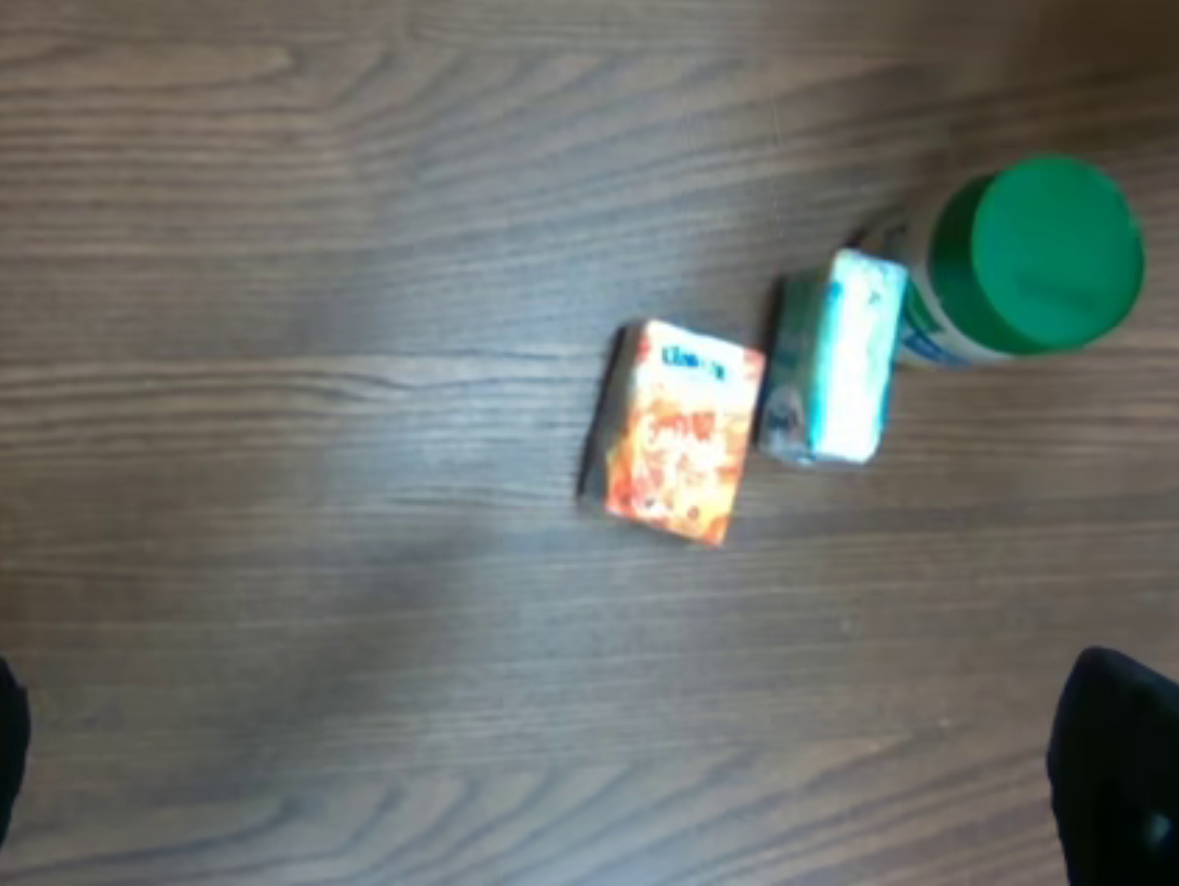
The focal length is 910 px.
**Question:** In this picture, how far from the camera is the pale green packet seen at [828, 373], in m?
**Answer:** That's 0.323 m.

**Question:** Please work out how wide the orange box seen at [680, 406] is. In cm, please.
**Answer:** Best guess: 5.5 cm.

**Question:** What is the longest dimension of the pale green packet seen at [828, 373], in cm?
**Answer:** I'd put the pale green packet seen at [828, 373] at 7.6 cm.

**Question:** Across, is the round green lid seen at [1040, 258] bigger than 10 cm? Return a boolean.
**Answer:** False

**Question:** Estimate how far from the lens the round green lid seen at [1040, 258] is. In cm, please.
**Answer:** Approximately 30.0 cm.

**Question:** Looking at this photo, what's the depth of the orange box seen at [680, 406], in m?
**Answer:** Estimated at 0.336 m.

